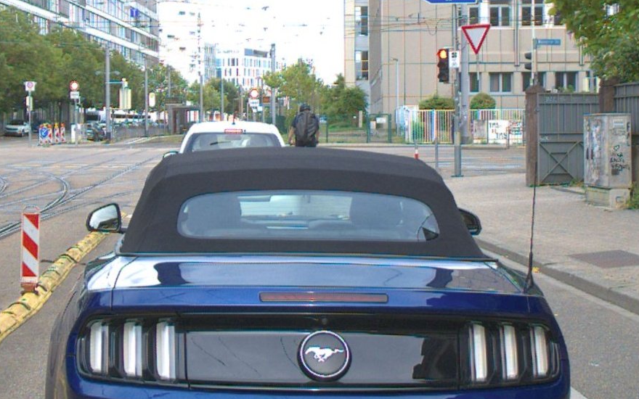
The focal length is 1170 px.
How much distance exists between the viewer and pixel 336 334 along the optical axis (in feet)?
11.8

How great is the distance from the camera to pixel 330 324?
371cm

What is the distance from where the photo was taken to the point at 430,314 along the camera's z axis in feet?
11.8

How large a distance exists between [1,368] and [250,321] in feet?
13.7

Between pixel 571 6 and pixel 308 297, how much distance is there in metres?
25.2

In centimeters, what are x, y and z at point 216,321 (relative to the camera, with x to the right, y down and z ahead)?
(-31, 35, 358)

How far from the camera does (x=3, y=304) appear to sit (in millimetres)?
9753

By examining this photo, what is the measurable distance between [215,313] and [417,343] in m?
0.64

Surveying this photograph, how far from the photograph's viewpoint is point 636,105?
18501mm

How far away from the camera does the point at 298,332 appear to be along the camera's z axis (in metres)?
3.55

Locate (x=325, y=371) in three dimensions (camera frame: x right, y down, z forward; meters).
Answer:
(0.02, 0.48, 3.48)

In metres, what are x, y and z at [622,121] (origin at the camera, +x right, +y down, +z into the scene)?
(4.65, -1.16, 18.16)

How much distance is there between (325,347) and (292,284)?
0.72 ft

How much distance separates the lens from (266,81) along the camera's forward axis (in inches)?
3043

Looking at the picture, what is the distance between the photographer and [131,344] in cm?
368

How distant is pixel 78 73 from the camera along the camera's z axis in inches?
2948
